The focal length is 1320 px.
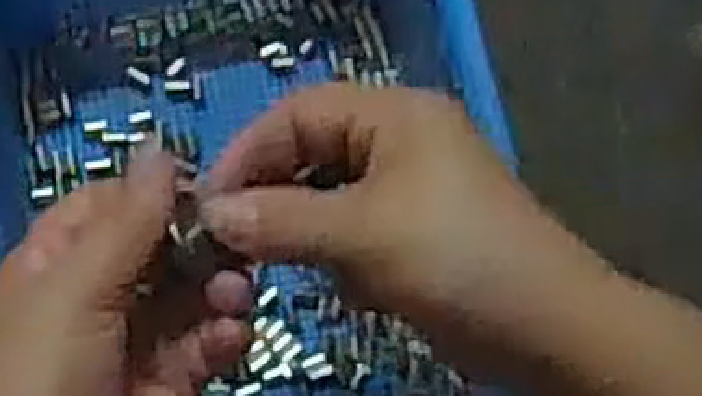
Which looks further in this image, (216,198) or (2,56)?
(2,56)

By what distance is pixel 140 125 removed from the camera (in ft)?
1.880

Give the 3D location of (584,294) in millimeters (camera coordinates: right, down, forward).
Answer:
(69, 29, 403)

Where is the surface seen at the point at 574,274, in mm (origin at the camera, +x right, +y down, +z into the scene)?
(66, 23, 403)

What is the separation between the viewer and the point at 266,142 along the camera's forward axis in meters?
0.424

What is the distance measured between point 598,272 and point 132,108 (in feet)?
0.813

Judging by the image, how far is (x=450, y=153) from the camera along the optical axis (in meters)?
0.419

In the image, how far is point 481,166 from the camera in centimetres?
42.0

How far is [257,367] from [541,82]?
0.501 metres

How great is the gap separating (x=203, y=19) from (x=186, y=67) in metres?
0.024

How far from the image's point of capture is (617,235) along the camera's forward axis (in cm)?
97.9

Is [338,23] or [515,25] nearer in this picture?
[338,23]

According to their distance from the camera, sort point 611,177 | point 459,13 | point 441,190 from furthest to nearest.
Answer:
point 611,177 > point 459,13 > point 441,190

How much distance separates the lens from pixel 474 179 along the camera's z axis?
1.362 feet

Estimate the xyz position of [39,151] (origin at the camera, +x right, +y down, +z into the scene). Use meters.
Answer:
(-0.134, -0.020, 0.565)

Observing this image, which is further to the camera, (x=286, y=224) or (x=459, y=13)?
(x=459, y=13)

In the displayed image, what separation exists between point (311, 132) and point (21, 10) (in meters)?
0.206

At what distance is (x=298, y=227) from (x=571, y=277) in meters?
0.083

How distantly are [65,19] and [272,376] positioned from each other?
0.181m

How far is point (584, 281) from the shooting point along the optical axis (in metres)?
0.403

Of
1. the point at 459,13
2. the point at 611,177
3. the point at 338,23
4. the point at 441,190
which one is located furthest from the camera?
the point at 611,177

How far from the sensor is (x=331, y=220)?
0.412 meters

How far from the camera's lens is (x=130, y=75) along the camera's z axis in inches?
22.84
